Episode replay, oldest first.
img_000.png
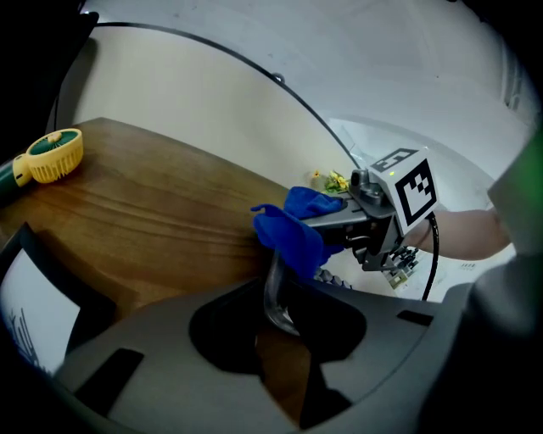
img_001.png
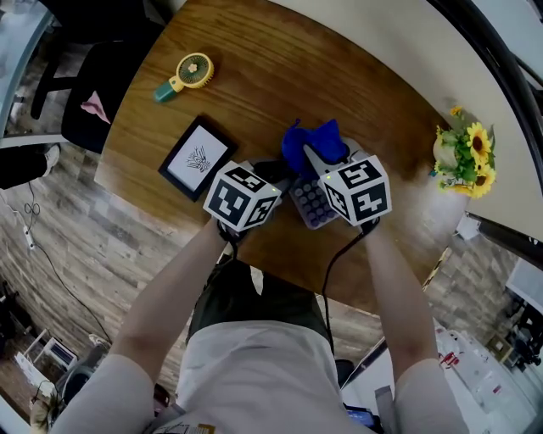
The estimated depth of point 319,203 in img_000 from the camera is 6.2 inches.
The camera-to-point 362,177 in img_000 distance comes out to 5.6 inches.
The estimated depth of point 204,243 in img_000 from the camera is 4.8 inches.
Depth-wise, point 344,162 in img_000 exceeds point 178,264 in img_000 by 15.4 inches.
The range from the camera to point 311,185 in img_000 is 20.0 inches.
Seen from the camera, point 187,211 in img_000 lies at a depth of 5.4 inches.
